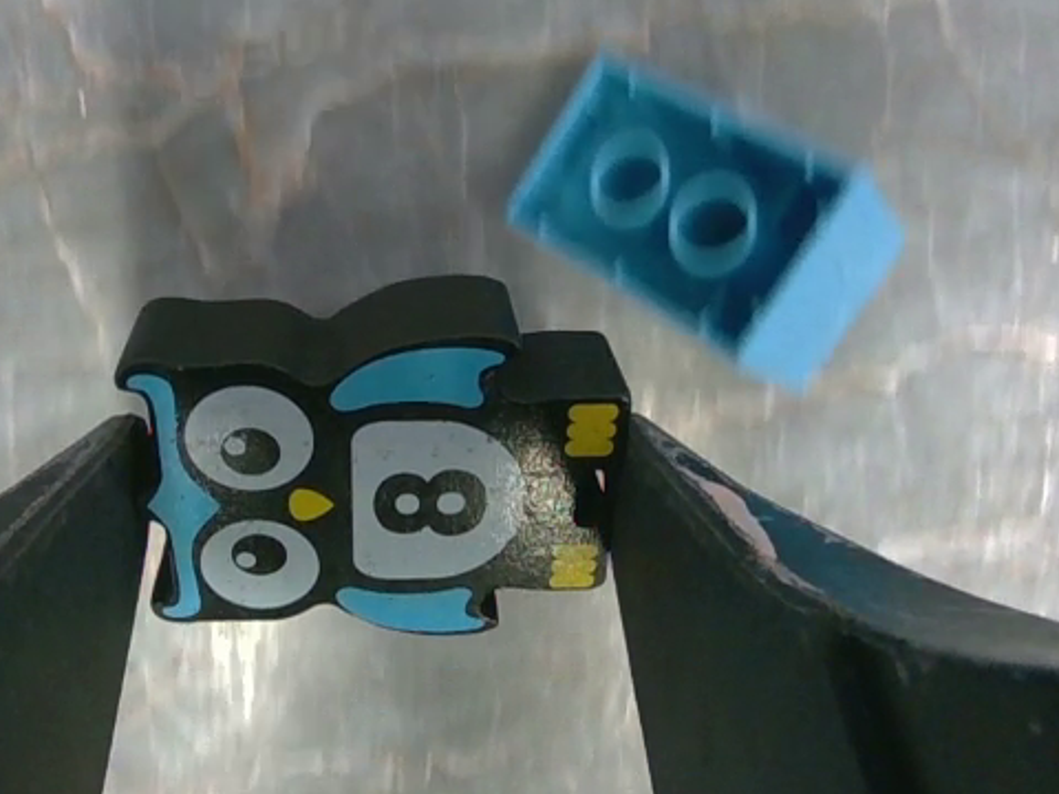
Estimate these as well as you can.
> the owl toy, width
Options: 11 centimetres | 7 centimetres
7 centimetres
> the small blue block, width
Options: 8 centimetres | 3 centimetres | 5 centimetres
3 centimetres
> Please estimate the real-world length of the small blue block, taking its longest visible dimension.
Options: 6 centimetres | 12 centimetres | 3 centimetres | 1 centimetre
6 centimetres
